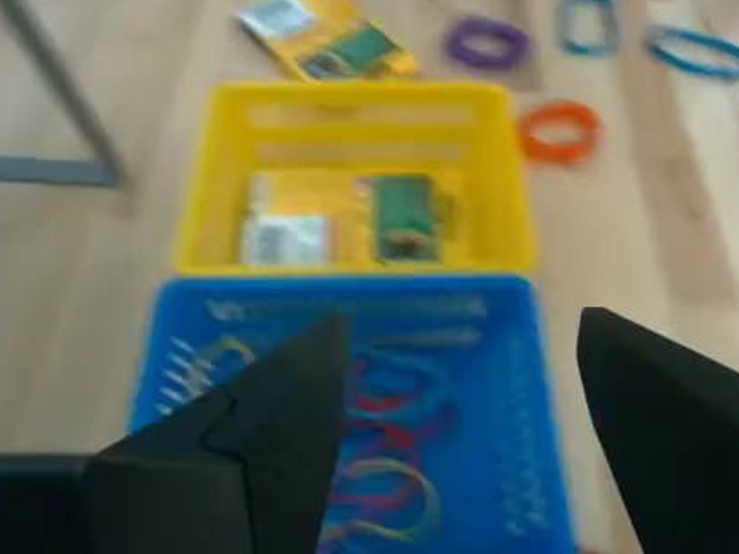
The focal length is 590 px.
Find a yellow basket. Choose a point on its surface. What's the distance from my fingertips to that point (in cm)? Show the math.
Where the fingertips would meet: at (472, 335), depth: about 11.0 cm
Yellow basket: at (364, 128), depth: about 32.4 cm
Ahead = object depth - fingertip depth = 32.4 - 11.0 = 21.4 cm
Right of the fingertips: about -4.0 cm
Down from the fingertips: about -7.6 cm
Straight-line distance = sqrt(ahead^2 + right^2 + down^2) = sqrt(21.4^2 + (-4.0)^2 + (-7.6)^2) = 23.1 cm
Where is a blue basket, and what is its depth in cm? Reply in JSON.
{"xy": [492, 471], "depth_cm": 25.4}
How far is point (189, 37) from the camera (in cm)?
40.4
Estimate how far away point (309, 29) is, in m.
0.40
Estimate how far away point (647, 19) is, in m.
0.44
